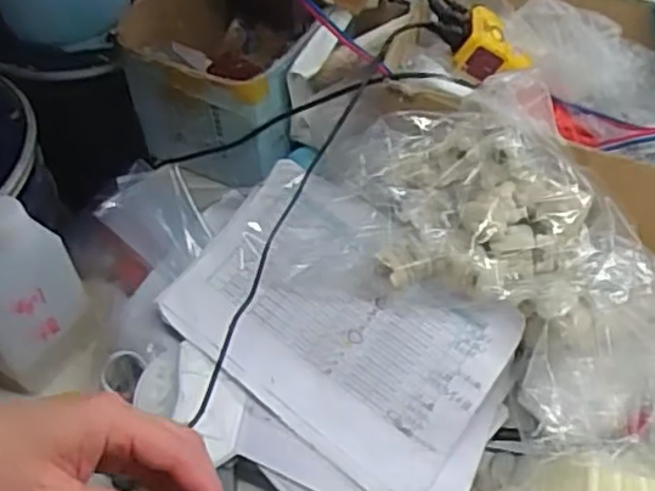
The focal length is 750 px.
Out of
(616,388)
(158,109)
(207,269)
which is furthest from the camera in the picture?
(158,109)

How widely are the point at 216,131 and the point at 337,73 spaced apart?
0.507 feet

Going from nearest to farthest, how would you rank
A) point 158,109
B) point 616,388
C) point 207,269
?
point 616,388 < point 207,269 < point 158,109

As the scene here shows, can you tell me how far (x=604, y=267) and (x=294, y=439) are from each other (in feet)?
1.036

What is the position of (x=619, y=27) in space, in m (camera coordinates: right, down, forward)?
(0.325, -0.243, 0.832)

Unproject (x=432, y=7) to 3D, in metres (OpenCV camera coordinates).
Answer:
(0.117, -0.266, 0.840)

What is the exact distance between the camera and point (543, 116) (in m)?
0.705

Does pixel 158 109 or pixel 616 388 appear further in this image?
pixel 158 109

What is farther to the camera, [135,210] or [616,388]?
[135,210]

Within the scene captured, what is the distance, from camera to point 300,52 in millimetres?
802

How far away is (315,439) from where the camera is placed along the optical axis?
2.252 ft

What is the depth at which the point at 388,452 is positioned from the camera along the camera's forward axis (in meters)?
0.684

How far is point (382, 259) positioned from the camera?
0.703 m

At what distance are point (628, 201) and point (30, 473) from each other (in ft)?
1.993

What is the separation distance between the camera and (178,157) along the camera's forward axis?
946 millimetres

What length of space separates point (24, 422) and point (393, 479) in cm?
38.6

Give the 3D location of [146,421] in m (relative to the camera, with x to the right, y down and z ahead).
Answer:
(-0.095, 0.092, 0.395)

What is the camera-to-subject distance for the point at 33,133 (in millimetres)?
870

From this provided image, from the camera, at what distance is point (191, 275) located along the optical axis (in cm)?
73.5

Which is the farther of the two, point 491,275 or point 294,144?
point 294,144

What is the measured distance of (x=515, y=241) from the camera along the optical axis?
700 millimetres

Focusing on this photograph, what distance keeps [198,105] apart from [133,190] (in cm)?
12.4

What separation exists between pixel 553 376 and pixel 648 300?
0.115m
